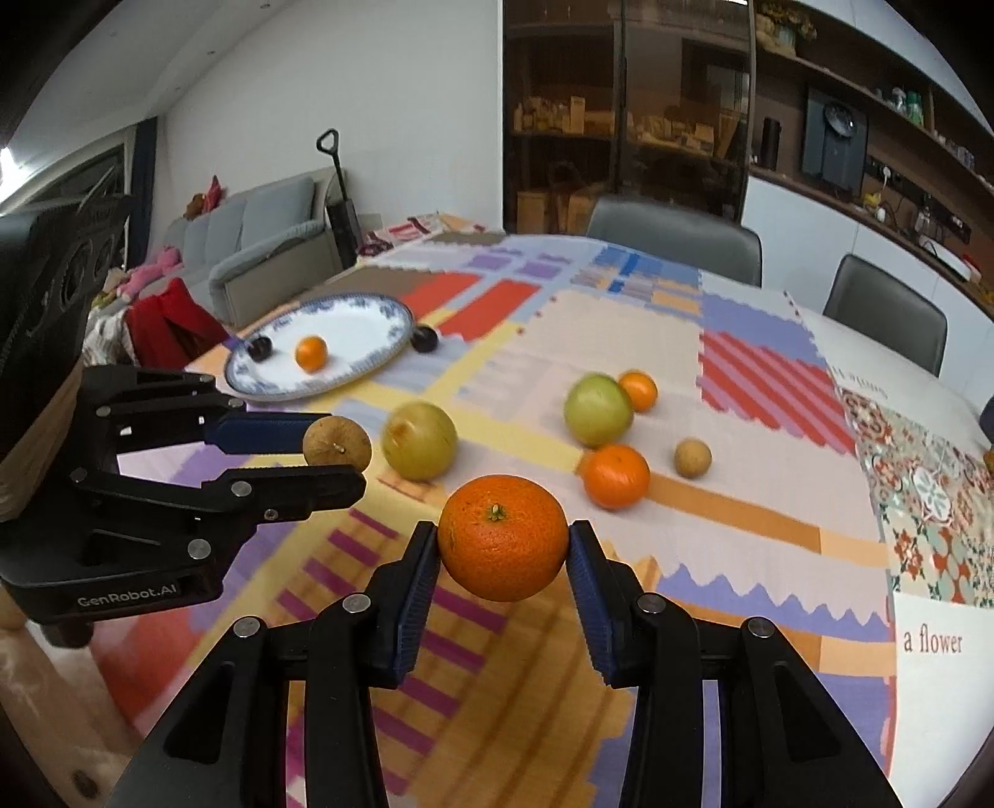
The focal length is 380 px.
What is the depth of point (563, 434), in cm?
27.8
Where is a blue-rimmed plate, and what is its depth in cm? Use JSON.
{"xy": [364, 329], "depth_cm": 39.8}
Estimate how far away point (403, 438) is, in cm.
21.8
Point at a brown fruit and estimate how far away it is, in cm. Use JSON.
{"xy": [333, 441], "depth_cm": 13.3}
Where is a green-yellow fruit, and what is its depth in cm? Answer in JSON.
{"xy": [598, 413], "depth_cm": 24.2}
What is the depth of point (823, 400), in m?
0.315
